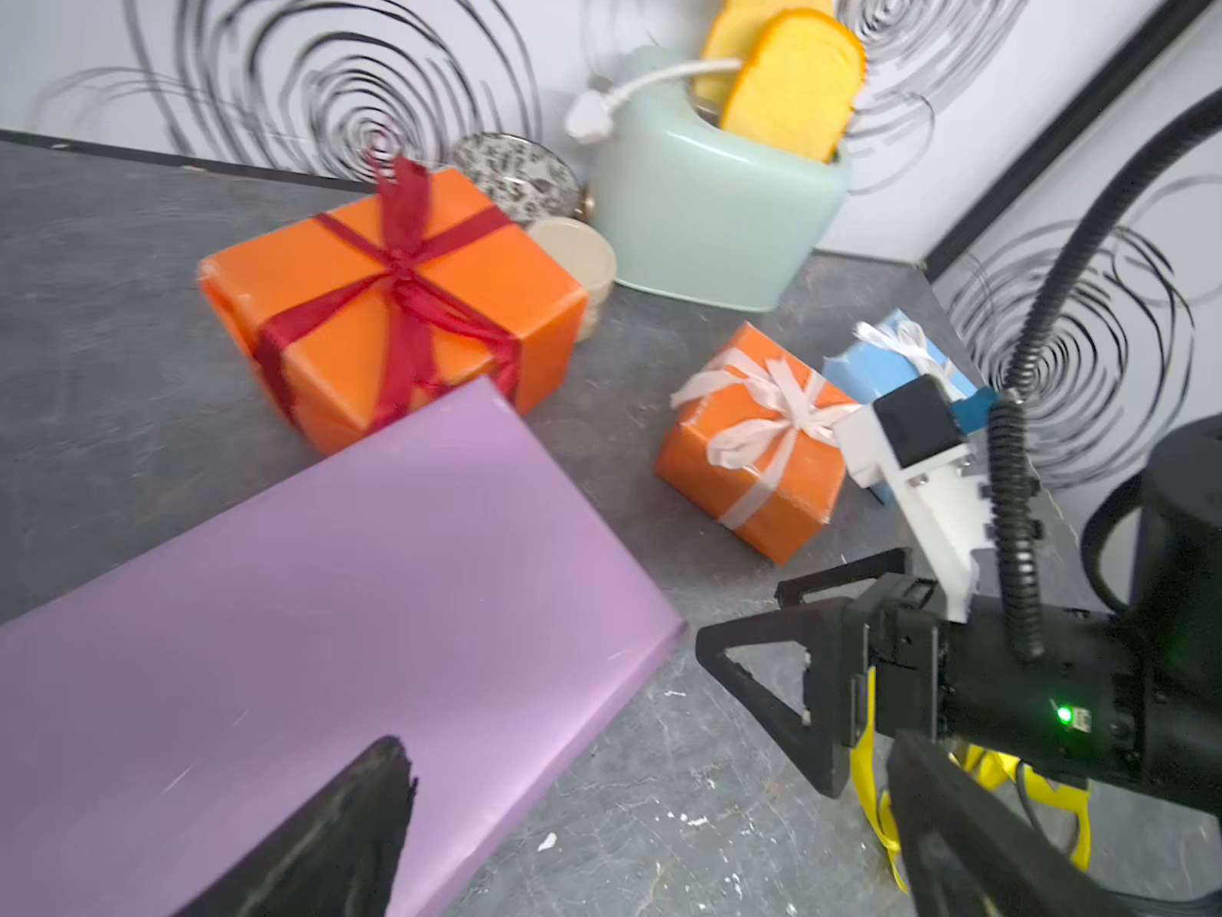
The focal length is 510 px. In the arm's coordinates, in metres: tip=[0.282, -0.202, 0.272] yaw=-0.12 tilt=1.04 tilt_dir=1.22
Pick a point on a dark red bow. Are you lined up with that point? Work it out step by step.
Dark red bow: pixel (400, 296)
Where the gripper would land if lowered vertically: (518, 769)
Offset right in the picture ≈ -0.096 m
Offset up in the picture ≈ 0.232 m
Picture right, in the arm's axes = (cos(yaw), sin(yaw)) = (cos(-0.12), sin(-0.12)) = (0.993, -0.120)
Picture up, in the arm's axes = (-sin(yaw), cos(yaw)) = (0.120, 0.993)
Move = offset right × picture right + offset up × picture up = -0.096 × (0.993, -0.120) + 0.232 × (0.120, 0.993) = (-0.067, 0.242) m
New position = tip + move = (0.282, -0.202) + (-0.067, 0.242) = (0.215, 0.040) m
Distance to move = √((-0.067)² + 0.242²) = 0.251 m
Lined up (within 0.02 m)? 0.251 ≥ 0.02, so no
